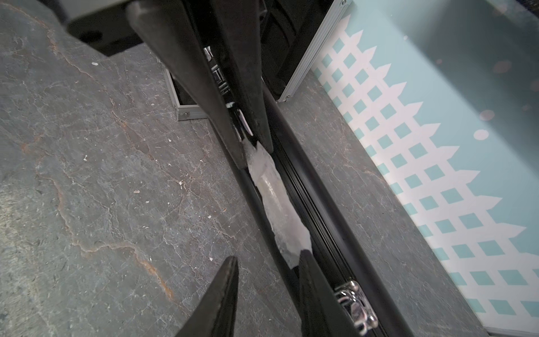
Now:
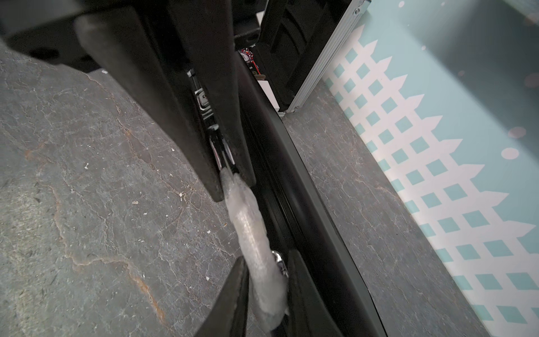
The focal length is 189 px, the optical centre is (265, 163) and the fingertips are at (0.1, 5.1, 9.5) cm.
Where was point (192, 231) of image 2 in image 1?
[193, 217]
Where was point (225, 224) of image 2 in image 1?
[224, 209]
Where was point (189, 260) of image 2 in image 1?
[193, 243]
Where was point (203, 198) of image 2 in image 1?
[203, 186]
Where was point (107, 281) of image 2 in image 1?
[116, 265]
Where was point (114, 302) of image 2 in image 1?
[124, 284]
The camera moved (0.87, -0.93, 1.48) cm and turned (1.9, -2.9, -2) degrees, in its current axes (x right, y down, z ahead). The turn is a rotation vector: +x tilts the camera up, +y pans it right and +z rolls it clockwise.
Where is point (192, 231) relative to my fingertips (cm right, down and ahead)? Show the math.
Match in image 1: (193, 217)
Lens distortion: small, but non-square pixels can throw off triangulation
Depth ≈ 25.7 cm
Right of the camera ≈ -10.0 cm
Down from the camera ≈ 8.6 cm
Offset = (right, down, depth) − fingertips = (-10.0, 8.6, 25.7) − (0.1, 5.1, 9.5) = (-10.1, 3.5, 16.2) cm
Between the fingers? no
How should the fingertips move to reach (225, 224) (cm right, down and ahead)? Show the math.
Match in image 1: (224, 209)
Lens distortion: small, but non-square pixels can throw off triangulation
Depth ≈ 27.9 cm
Right of the camera ≈ -5.9 cm
Down from the camera ≈ 8.4 cm
Offset = (right, down, depth) − fingertips = (-5.9, 8.4, 27.9) − (0.1, 5.1, 9.5) = (-6.0, 3.3, 18.4) cm
Between the fingers? no
